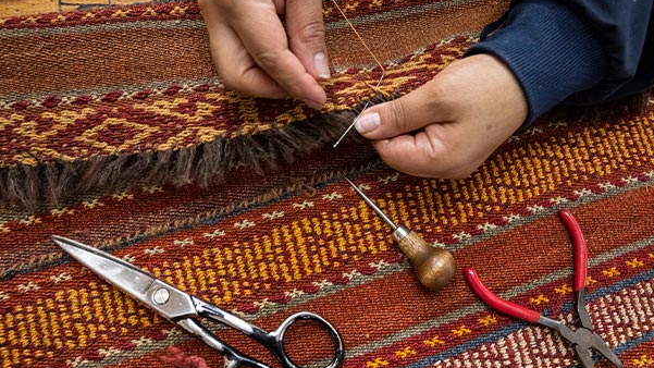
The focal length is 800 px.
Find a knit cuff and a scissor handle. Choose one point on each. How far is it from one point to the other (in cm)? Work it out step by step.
Knit cuff: pixel (546, 53), depth: about 55.5 cm
Scissor handle: pixel (278, 336), depth: about 53.6 cm
Offset in the image plane: about 26.5 cm
Depth offset = 55.5 - 53.6 = 1.9 cm
Straight-line distance = sqrt(offset in the image plane^2 + depth offset^2) = sqrt(26.5^2 + 1.9^2) = 26.6 cm
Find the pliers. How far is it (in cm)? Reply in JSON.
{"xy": [581, 316], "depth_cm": 57.3}
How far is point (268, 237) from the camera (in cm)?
57.2
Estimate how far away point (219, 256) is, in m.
0.564
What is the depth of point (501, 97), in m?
0.546
